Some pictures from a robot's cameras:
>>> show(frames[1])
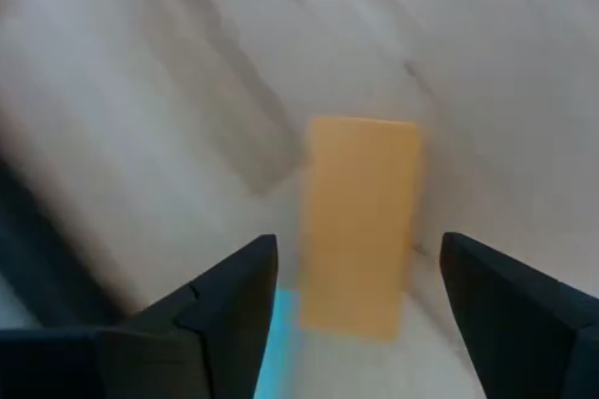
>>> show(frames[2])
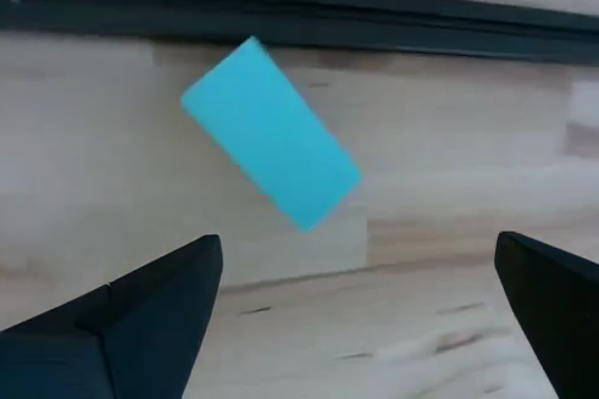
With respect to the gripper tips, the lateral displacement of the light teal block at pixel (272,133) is 2.6 centimetres left.
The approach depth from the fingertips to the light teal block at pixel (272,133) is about 3.0 centimetres.
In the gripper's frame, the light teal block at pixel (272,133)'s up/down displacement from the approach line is 2.7 centimetres up.
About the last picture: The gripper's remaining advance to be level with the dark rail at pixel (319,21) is 6.0 centimetres.
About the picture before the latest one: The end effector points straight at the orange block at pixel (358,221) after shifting 0.0 centimetres left and 0.9 centimetres up.
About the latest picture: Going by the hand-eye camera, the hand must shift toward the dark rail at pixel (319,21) up.
